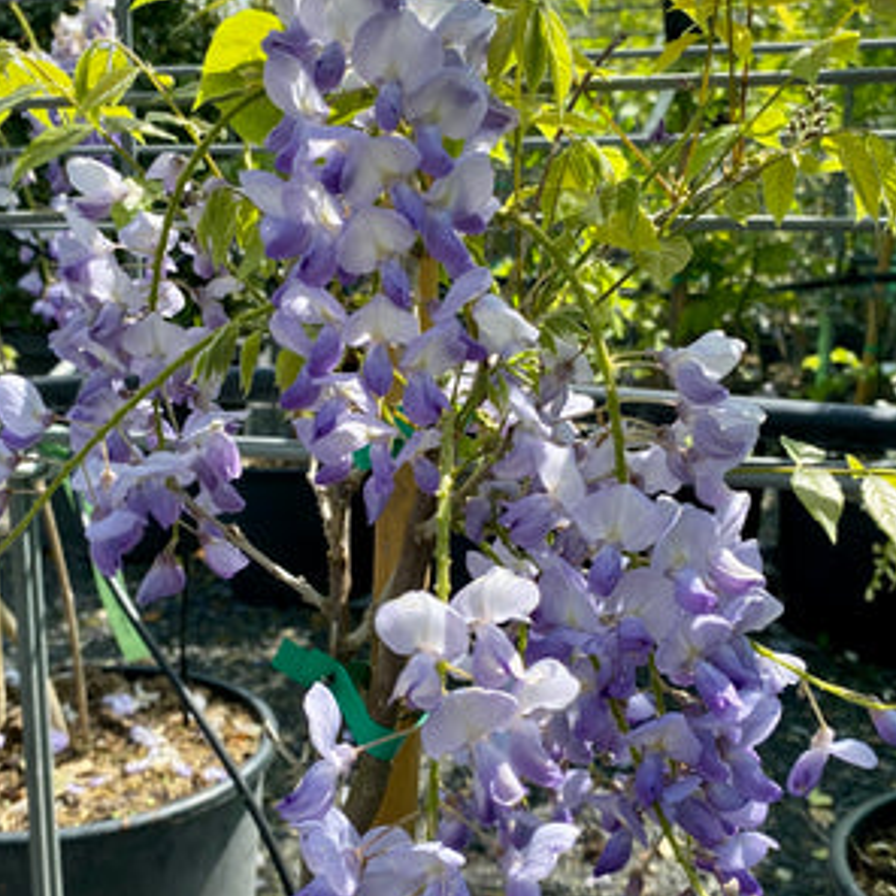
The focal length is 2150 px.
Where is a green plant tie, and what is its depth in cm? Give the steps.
Pixel: (343, 691)
Endpoints: (283, 643), (395, 752)
Size in pixels = sqrt((395 - 283)^2 + (752 - 643)^2) = 156 px
Real size ≈ 6.2 cm
Depth = focal length * real size / size in pixels = 2150 * 6.2 / 156 = 85.4 cm
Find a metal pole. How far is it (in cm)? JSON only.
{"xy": [37, 773], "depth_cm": 118.4}
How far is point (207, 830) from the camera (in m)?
1.50
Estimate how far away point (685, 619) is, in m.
0.75
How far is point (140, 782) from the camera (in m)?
1.57
